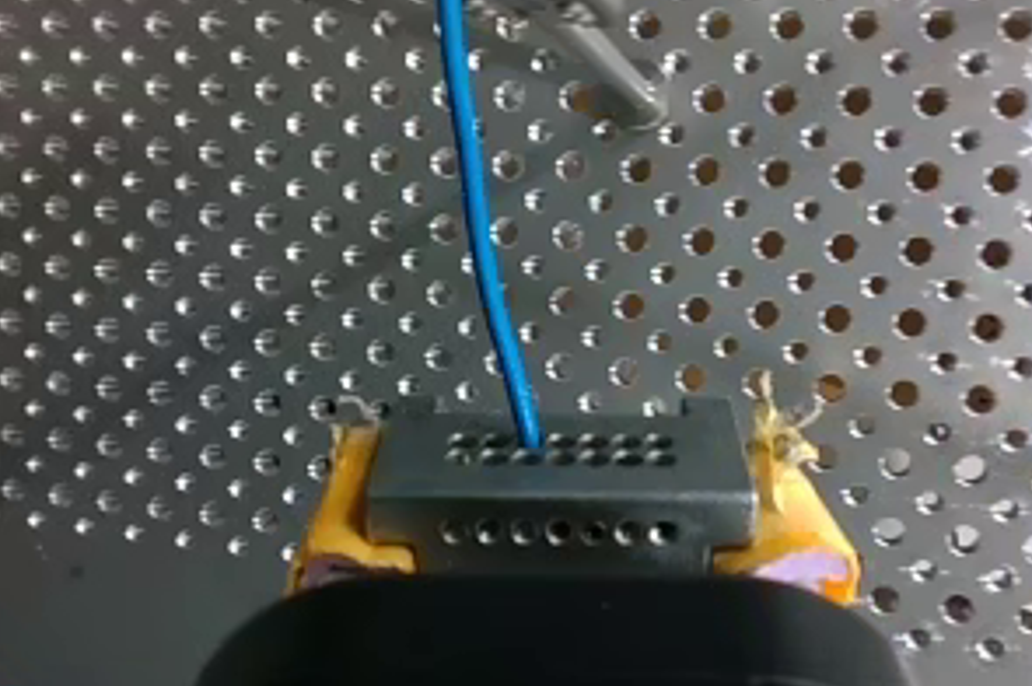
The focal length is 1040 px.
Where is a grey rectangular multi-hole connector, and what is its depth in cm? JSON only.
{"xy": [627, 498], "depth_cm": 11.1}
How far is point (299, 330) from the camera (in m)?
0.341
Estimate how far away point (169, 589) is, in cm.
36.5
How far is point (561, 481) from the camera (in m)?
0.113
